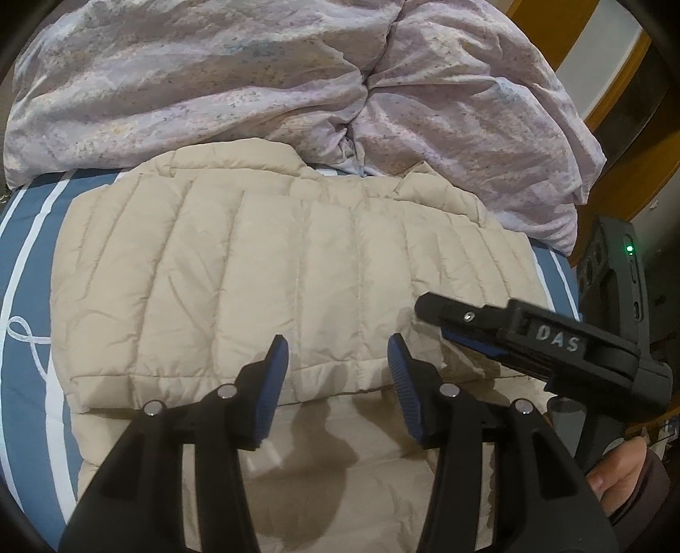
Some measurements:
The beige quilted puffer jacket @ (276, 277): more than 8.5 centimetres from the lens or not? Write 1 for yes and 0 for no.
1
Tell me which of the surface at (449, 129) and the surface at (219, 426) sits nearer to the lens.
the surface at (219, 426)
